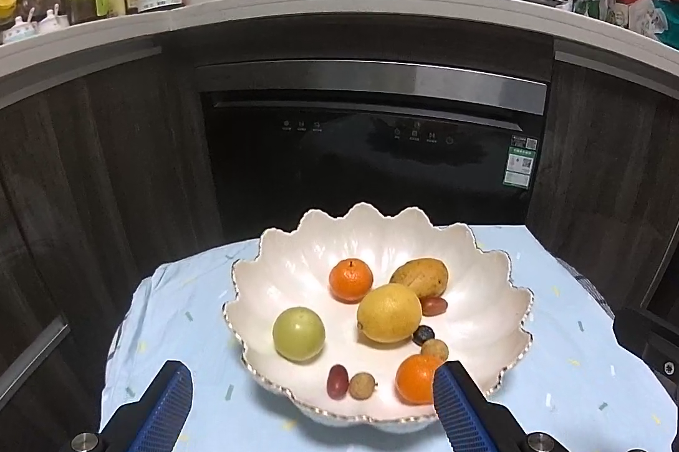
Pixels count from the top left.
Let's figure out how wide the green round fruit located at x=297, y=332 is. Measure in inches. Close to 1.8 in.
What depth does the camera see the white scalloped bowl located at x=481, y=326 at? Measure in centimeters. Around 35.8 cm.
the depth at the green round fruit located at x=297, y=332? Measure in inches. Maybe 12.9 in.
